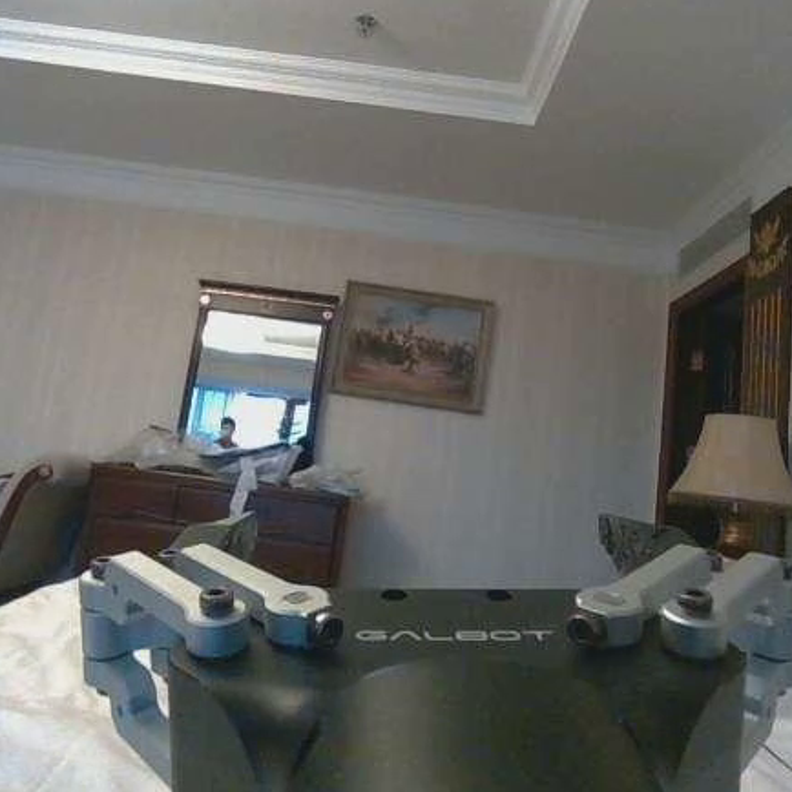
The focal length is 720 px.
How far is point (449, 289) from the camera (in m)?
3.900
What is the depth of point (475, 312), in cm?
387.8
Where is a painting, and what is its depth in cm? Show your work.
Location: (413, 347)
Edge pixels: (339, 336), (487, 358)
Size in the image = √((487 − 339)² + (358 − 336)²) = 150 px
True size ≈ 80.1 cm
Distance = focal length × true size / size in the image = 720 × 80.1 / 150 = 384.5 cm
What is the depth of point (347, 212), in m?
3.968
